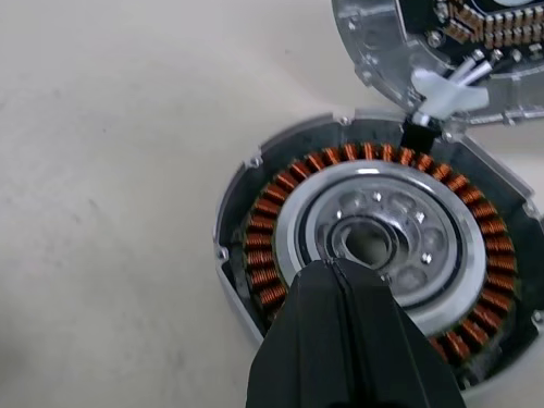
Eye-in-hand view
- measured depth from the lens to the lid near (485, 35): 5.1 in.
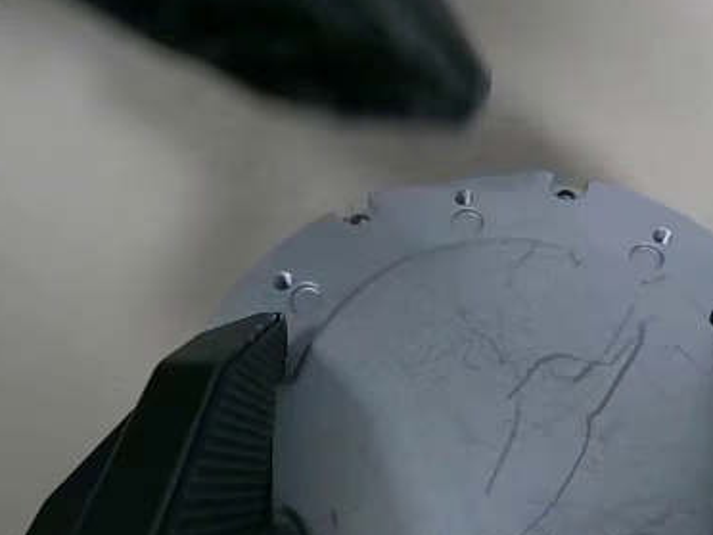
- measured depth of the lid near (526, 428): 3.5 in.
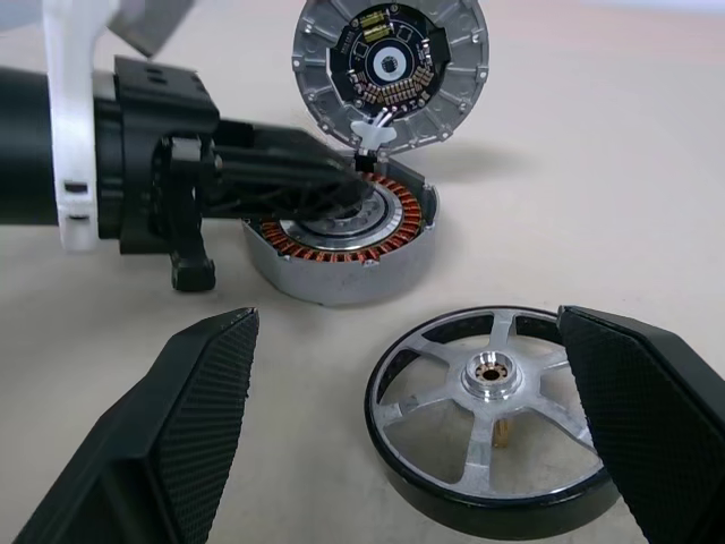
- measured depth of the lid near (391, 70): 8.3 in.
